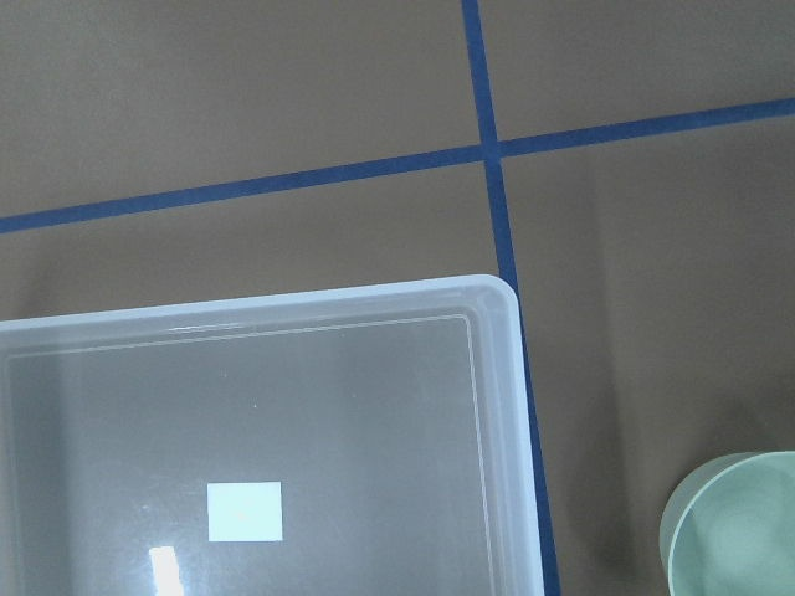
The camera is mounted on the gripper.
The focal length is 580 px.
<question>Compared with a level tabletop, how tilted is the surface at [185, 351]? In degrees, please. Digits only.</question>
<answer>0</answer>
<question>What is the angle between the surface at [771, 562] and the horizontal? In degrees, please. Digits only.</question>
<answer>1</answer>
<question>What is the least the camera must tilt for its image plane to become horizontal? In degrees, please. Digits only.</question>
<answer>4</answer>
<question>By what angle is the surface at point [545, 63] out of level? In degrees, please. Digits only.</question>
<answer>0</answer>
